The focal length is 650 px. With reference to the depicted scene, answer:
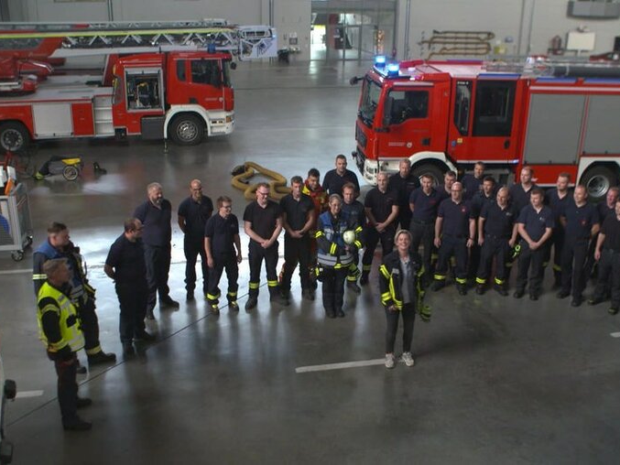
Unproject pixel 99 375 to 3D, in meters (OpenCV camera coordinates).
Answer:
(-2.16, 1.47, 6.69)

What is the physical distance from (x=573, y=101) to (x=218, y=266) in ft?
24.0

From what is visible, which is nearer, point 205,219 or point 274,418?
point 274,418

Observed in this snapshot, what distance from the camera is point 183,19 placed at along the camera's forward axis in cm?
3067

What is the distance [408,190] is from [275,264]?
228 cm

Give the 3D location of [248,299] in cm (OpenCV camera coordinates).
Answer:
(-78, 85, 826)

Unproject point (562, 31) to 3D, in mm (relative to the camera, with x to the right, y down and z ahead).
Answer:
(12562, -9995, 32721)

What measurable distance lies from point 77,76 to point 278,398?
15625 millimetres

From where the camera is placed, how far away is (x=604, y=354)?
288 inches

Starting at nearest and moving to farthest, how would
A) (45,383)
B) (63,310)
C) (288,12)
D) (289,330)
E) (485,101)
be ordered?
(63,310), (45,383), (289,330), (485,101), (288,12)

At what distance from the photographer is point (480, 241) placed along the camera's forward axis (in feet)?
28.1

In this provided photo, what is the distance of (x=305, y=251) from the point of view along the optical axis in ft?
27.5

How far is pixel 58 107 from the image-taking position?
15.5 metres

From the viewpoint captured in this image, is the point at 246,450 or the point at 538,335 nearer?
the point at 246,450

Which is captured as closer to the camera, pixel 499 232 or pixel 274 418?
pixel 274 418

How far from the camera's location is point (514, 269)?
982 centimetres

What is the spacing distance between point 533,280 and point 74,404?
581cm

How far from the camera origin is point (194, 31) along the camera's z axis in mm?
16085

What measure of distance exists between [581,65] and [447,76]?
2402mm

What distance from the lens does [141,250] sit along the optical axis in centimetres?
669

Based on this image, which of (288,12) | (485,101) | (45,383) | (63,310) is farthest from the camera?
(288,12)

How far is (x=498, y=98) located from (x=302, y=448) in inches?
313

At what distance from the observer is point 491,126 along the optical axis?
11556 mm
